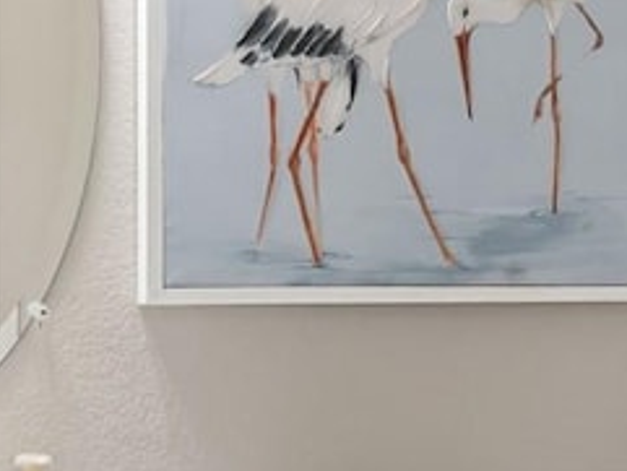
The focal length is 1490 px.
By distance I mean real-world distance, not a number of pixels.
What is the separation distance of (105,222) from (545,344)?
1.82ft

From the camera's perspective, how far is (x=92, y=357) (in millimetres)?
1561

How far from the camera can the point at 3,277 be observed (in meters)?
1.52

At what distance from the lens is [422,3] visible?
169 centimetres

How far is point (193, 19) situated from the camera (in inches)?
62.8

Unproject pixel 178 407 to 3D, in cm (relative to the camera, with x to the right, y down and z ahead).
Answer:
(-15, 19, 160)

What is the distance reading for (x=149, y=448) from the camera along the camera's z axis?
1585mm

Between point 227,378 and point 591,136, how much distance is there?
521mm

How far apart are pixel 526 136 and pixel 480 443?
0.36 meters

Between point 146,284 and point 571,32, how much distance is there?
592 mm

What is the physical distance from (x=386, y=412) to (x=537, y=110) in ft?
1.28

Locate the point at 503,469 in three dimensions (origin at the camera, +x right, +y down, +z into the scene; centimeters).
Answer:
(22, 28, 175)

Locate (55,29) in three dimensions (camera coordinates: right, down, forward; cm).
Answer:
(-27, -21, 155)

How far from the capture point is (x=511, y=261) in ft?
5.67

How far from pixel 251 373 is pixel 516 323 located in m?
0.34

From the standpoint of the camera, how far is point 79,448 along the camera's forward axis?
5.09 ft

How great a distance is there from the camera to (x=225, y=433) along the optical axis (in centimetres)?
162

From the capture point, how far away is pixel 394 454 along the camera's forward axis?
1.70m
